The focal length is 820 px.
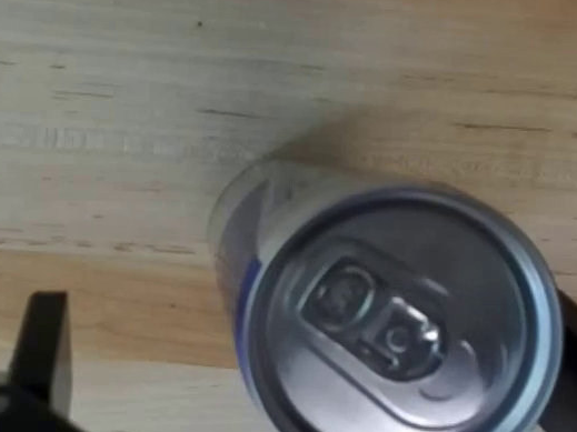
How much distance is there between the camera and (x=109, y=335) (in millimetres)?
272

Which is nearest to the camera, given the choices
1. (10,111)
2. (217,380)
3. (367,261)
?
(367,261)

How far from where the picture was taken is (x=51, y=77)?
25.9cm

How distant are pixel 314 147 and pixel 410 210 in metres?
0.125

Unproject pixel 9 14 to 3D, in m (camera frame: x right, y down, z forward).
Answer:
(-0.090, -0.066, 0.255)

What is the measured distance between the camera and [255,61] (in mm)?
269

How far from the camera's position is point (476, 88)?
280mm

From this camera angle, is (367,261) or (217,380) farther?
(217,380)

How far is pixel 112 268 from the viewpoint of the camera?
0.884 ft

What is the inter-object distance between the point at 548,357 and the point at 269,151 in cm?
13.9

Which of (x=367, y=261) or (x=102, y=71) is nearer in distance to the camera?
(x=367, y=261)

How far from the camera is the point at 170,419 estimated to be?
0.278 m

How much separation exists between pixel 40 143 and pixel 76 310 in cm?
5.8

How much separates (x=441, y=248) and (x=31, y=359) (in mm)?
75

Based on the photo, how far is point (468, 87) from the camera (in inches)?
11.02

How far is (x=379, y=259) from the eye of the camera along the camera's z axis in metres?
0.152

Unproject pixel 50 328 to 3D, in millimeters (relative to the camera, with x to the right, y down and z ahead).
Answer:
(-40, 19, 134)
